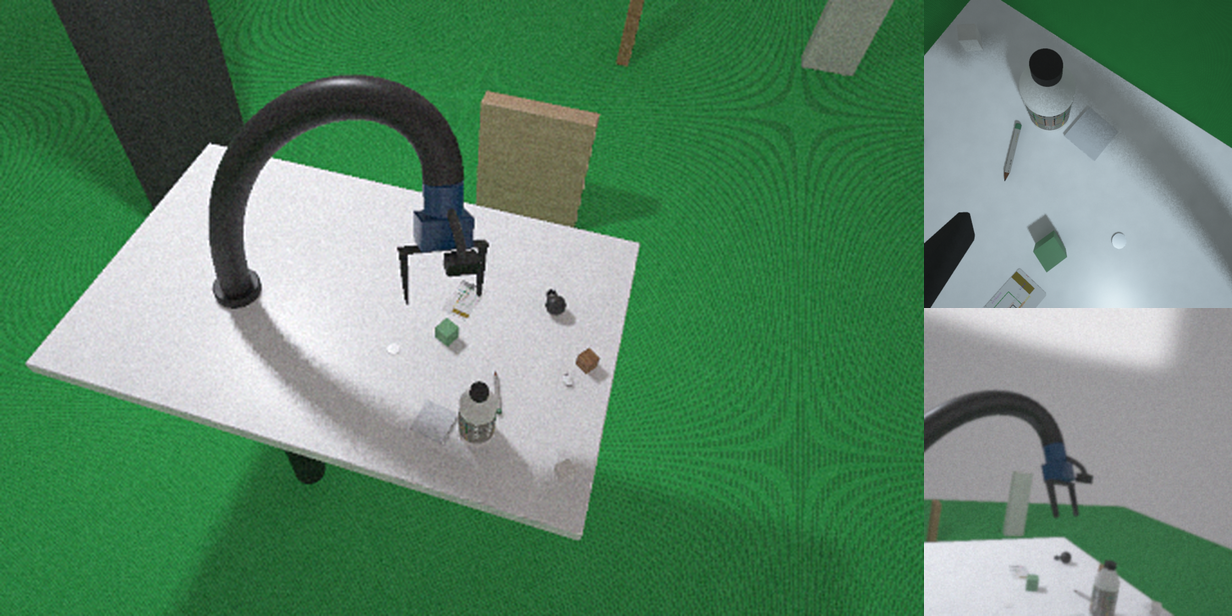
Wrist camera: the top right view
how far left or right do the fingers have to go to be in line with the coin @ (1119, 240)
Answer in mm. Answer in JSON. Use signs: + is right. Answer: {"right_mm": 51}
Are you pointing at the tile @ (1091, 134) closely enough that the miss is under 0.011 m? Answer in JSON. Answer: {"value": false}
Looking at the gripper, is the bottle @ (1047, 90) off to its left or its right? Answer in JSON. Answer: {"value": "left"}
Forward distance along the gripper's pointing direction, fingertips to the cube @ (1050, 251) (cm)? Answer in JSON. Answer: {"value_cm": 13.1}
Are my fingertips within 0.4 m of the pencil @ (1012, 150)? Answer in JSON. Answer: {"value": true}
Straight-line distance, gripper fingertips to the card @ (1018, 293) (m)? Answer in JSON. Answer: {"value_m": 0.270}
